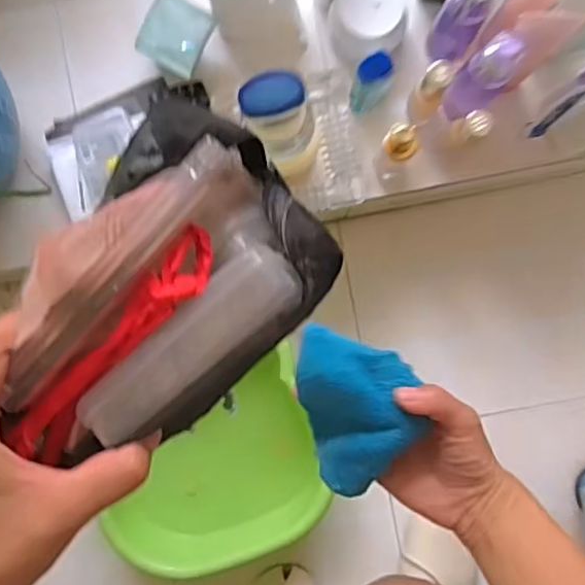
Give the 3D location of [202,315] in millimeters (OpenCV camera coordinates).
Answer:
(-38, 10, 266)

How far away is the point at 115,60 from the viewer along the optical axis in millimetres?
725

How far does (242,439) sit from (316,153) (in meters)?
0.354

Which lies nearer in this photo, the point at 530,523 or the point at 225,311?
the point at 225,311

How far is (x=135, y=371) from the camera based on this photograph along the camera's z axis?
10.53 inches

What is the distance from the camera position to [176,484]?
786mm

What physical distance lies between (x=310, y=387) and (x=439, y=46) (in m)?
0.422

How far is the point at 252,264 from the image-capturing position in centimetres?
26.6

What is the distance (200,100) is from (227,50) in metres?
0.061

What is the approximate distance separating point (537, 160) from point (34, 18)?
57.9 cm

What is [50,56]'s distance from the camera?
71.2 cm

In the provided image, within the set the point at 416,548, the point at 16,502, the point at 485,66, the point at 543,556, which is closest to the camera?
the point at 16,502

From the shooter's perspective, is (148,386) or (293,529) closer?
(148,386)

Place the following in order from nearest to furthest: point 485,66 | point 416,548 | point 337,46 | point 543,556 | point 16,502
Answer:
point 16,502, point 543,556, point 485,66, point 337,46, point 416,548

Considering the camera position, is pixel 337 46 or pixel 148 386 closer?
pixel 148 386

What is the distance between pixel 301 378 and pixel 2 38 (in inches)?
20.91

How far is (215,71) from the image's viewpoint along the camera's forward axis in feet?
2.319

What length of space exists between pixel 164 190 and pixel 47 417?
113 millimetres

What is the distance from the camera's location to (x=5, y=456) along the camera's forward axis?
254 mm

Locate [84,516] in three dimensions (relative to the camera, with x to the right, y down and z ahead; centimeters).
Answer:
(-8.6, 9.2, 26.3)

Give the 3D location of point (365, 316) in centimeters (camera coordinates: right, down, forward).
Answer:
(8.9, 3.0, 80.1)

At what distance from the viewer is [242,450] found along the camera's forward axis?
2.572 ft

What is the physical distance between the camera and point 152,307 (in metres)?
0.268
